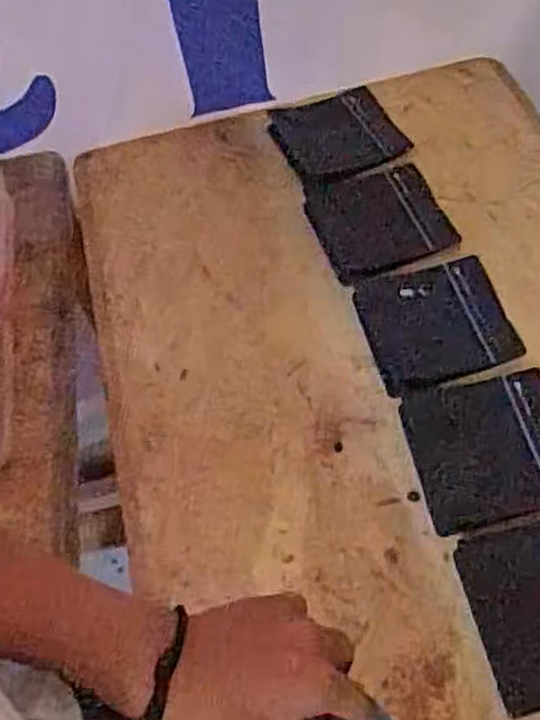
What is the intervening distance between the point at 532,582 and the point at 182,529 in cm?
30.5

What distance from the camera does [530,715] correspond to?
0.611 meters

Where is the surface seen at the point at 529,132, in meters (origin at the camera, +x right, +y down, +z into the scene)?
(0.321, -0.282, 0.927)

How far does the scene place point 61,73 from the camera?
35.82 inches

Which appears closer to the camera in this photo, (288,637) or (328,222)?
(288,637)

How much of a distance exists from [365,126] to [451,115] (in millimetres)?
110

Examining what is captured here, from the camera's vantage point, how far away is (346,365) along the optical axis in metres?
0.788

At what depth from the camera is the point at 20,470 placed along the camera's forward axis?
0.747 m

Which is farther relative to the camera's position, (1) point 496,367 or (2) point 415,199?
(2) point 415,199

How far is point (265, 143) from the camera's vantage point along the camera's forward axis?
96.6 centimetres

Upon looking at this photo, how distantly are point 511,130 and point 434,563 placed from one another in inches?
21.63

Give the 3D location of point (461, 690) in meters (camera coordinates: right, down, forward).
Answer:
(0.151, 0.257, 0.625)

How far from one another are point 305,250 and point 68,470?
342 millimetres

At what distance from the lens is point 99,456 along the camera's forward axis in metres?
0.766

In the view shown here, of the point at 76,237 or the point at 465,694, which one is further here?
the point at 76,237

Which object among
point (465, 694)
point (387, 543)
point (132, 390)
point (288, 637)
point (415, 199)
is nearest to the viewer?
point (288, 637)

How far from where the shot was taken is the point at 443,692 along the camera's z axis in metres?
0.626

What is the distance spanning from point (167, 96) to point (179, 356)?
1.094ft

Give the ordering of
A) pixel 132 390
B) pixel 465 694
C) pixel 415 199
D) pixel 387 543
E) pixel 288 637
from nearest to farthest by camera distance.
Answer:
1. pixel 288 637
2. pixel 465 694
3. pixel 387 543
4. pixel 132 390
5. pixel 415 199

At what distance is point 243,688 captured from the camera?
41.8 cm

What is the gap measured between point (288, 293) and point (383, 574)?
1.035 ft

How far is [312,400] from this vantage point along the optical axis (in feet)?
2.540

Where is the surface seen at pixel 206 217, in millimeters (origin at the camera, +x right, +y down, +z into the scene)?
(-73, -169, 924)
